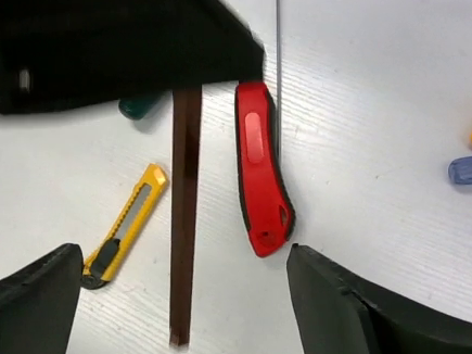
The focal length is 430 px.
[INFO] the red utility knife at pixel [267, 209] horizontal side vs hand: right
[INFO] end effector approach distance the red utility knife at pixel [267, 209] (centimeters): 12.2
